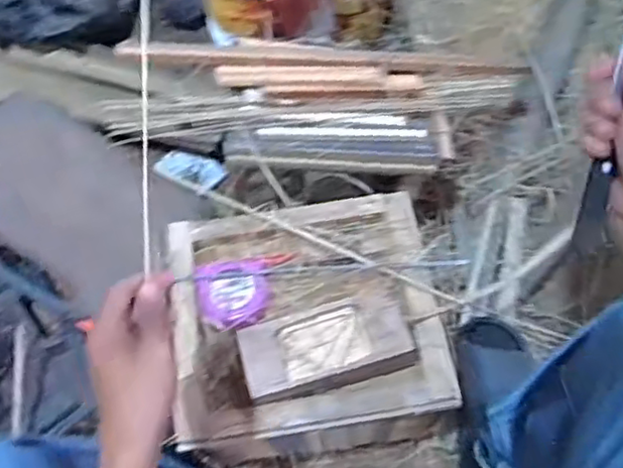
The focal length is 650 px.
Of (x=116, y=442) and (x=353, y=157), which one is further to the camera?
(x=353, y=157)

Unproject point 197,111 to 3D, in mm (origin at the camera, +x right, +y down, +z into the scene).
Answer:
(-136, -146, 775)

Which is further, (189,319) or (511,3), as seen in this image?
(511,3)

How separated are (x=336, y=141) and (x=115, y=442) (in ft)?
1.513

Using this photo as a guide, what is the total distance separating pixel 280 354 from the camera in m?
0.667

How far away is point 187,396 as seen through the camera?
2.232 ft

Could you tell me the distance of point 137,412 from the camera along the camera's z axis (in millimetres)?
426

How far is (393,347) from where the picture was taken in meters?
0.661

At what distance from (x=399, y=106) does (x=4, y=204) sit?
52.5 centimetres

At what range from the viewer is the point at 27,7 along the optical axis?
101.4 cm

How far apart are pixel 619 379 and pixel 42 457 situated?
1.372 ft

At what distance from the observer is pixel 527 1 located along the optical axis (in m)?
1.101

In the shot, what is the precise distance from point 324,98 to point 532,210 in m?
0.361

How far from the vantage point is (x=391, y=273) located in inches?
27.99

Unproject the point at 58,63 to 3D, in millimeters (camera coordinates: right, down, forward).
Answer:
(-422, -286, 1089)

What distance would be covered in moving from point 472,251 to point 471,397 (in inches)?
8.62

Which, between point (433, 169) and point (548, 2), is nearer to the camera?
point (433, 169)

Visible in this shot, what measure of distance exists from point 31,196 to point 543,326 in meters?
0.731

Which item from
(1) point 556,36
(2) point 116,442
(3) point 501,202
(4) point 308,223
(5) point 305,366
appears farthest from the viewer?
(1) point 556,36

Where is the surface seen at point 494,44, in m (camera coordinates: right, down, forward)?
(0.284, -0.294, 1.011)

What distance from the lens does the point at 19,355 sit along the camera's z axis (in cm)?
83.1

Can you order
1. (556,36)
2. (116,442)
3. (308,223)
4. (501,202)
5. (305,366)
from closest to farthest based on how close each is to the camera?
1. (116,442)
2. (305,366)
3. (308,223)
4. (501,202)
5. (556,36)

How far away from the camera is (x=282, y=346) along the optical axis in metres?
0.670
